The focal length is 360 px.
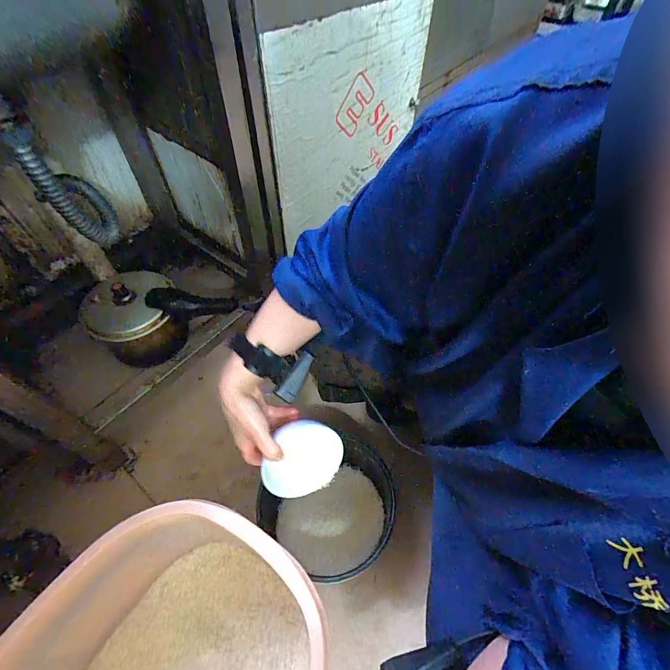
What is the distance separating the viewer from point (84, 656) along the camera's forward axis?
0.46m

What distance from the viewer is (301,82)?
57.6 centimetres

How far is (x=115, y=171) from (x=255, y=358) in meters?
0.65

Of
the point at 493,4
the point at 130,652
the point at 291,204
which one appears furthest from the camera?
the point at 493,4

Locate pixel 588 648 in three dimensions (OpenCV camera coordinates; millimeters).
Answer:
(176, 219, 234)

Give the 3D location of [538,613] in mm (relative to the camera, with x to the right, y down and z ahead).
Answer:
(161, 221, 269)

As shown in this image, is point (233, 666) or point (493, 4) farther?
point (493, 4)

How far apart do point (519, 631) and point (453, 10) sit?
1000mm

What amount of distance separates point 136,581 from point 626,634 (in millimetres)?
592

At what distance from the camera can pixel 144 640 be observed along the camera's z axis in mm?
486

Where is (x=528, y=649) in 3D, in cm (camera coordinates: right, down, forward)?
(15.1, 24.5, 26.2)

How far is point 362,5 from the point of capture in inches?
20.37

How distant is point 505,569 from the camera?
309 mm

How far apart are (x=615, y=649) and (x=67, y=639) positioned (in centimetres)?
63.0

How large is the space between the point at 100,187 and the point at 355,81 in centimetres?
60.1

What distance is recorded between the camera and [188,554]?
53.8 centimetres

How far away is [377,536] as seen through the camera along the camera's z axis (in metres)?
0.60

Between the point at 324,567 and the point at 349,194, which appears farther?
the point at 349,194

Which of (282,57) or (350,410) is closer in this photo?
(282,57)

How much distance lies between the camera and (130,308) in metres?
0.76

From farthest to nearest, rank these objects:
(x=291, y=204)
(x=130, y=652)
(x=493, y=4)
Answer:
(x=493, y=4), (x=291, y=204), (x=130, y=652)

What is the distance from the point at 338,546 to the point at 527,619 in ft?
1.24

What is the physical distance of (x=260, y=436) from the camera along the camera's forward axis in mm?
419
